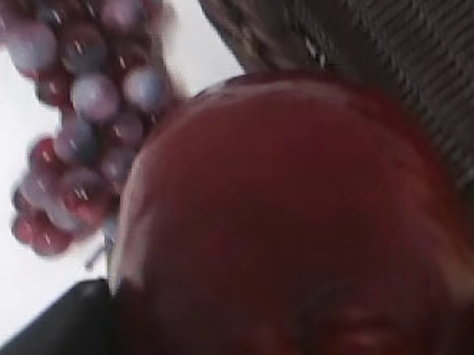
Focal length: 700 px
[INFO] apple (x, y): x=298, y=298
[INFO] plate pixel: No plate in this image.
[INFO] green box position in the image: No green box in view.
